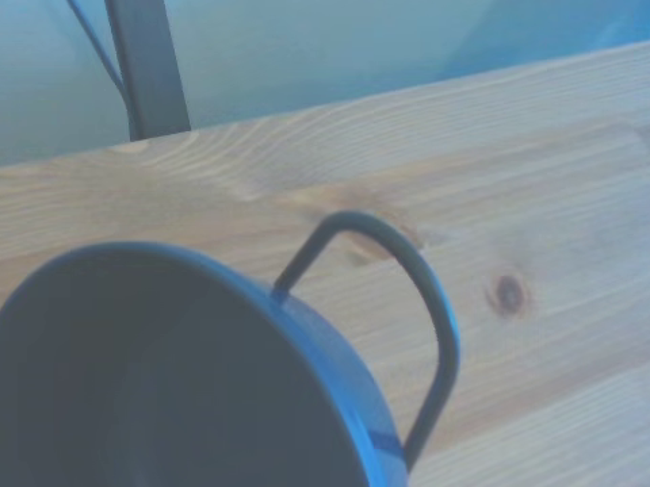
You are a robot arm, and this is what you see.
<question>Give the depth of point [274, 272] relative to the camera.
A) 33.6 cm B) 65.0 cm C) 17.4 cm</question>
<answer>A</answer>
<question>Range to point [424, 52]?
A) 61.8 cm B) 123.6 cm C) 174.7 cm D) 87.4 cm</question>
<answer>D</answer>
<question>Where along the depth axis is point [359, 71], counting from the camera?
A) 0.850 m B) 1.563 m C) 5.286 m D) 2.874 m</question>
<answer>A</answer>
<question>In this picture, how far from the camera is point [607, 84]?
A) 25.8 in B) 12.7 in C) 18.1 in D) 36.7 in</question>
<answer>C</answer>
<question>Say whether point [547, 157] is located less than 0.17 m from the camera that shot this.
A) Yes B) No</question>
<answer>B</answer>
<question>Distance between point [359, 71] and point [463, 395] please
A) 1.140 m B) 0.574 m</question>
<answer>B</answer>
